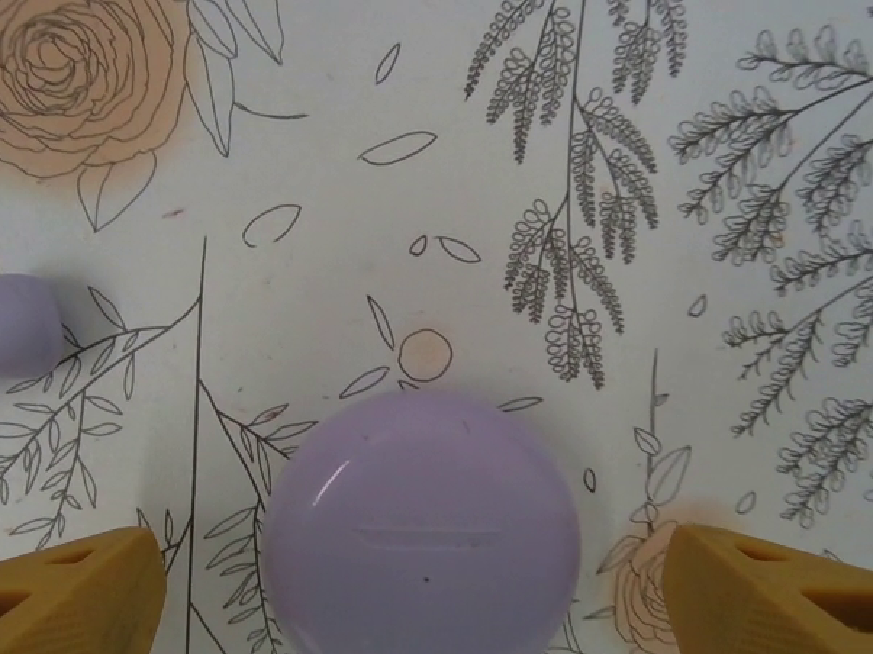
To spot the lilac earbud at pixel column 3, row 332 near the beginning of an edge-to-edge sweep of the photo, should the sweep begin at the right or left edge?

left

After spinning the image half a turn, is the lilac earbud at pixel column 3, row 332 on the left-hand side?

no

